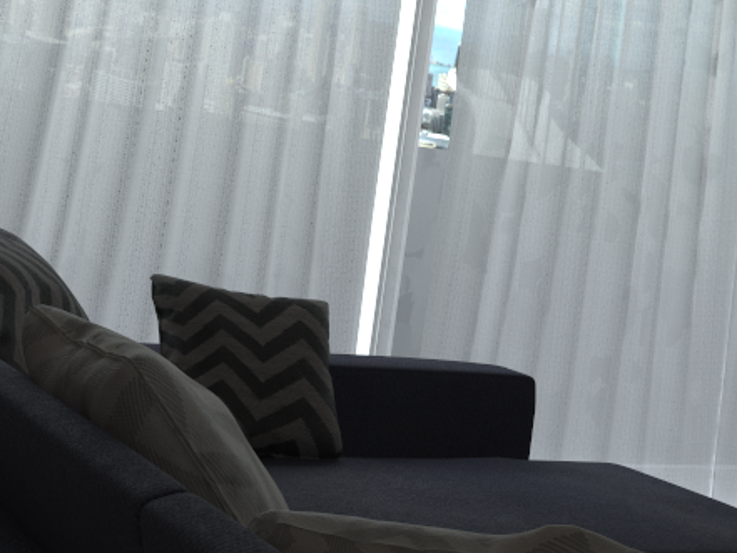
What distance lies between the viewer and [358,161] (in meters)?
4.12

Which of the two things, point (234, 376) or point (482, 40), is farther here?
point (482, 40)

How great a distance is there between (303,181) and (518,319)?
80cm

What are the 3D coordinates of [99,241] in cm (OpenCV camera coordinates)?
(-67, -9, 382)

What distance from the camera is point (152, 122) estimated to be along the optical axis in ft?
12.7

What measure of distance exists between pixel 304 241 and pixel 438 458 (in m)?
0.79

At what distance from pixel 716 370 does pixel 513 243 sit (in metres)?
0.89

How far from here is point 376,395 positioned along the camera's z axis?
3498 millimetres

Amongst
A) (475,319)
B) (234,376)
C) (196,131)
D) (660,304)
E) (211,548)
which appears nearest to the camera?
(211,548)

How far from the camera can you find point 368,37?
4099 mm

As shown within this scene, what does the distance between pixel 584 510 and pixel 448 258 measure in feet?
4.42

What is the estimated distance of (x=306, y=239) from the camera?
405cm

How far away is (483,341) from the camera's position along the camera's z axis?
14.2 ft

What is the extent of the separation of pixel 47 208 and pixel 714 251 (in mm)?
2090

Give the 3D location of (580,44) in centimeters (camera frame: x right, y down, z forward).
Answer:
(63, -68, 432)

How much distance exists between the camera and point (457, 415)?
11.8 feet

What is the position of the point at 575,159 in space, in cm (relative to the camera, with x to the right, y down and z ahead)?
(62, -35, 441)

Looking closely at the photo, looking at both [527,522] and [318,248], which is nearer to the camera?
[527,522]

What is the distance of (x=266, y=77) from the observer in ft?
13.2

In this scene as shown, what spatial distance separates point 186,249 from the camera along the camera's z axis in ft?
13.0

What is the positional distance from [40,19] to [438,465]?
4.83 ft

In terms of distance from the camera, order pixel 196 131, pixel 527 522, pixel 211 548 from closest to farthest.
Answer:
pixel 211 548 < pixel 527 522 < pixel 196 131
